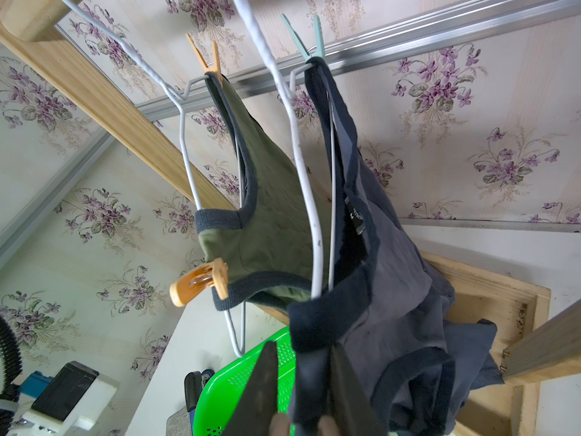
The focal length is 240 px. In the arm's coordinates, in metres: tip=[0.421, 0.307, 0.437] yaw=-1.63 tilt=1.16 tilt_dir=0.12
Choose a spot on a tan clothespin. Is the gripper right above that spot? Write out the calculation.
Tan clothespin: pixel (210, 274)
Going straight down, the gripper lands at: (304, 356)
Error right in the image ≈ -0.067 m
Error up in the image ≈ 0.048 m
Image right, in the arm's axes = (cos(yaw), sin(yaw)) = (cos(-1.63), sin(-1.63)) = (-0.059, -0.998)
Image up, in the arm's axes = (-sin(yaw), cos(yaw)) = (0.998, -0.059)
Move = error right · image right + error up · image up = -0.067 · (-0.059, -0.998) + 0.048 · (0.998, -0.059) = (0.052, 0.064) m
New position = tip + move = (0.421, 0.307) + (0.052, 0.064) = (0.473, 0.371) m
Distance to move = √(0.052² + 0.064²) = 0.082 m
Lined up (within 0.02 m)? 0.082 ≥ 0.02, so no
